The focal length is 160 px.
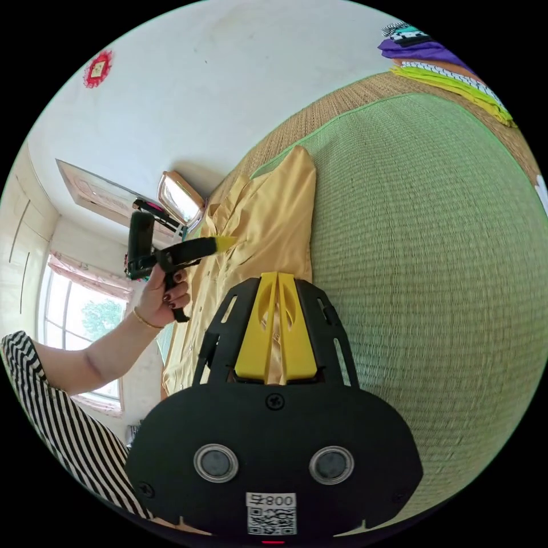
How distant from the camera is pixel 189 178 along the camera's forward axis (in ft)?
2.392

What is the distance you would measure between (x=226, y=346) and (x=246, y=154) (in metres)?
0.767

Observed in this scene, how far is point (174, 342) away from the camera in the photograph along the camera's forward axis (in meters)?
0.473

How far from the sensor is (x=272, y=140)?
41.9cm

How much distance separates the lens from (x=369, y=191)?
133mm

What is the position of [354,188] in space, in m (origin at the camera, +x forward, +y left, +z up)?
(0.149, -0.091, 0.099)

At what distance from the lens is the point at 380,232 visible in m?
0.117

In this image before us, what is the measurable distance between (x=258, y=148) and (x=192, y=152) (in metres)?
0.368

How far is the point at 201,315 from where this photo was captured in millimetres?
334

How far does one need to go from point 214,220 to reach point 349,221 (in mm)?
370

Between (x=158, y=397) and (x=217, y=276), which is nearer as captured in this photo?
(x=217, y=276)

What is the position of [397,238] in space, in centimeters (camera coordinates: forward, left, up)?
(10.5, -10.2, 3.2)

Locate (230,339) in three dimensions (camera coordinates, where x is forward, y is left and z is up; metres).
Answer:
(0.070, 0.020, -0.029)

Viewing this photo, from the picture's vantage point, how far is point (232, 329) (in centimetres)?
7.5

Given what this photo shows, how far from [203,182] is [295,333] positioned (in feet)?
3.173

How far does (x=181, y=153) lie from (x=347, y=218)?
0.878m

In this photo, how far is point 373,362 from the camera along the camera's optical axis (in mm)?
91

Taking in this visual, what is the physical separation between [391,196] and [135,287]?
310.1 cm

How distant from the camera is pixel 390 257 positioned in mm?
106

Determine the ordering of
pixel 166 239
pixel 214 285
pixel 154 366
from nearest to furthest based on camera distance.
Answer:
pixel 214 285 < pixel 166 239 < pixel 154 366

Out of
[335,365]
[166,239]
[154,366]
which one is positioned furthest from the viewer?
[154,366]

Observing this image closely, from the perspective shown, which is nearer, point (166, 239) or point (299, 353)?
point (299, 353)

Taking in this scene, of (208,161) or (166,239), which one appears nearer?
(208,161)
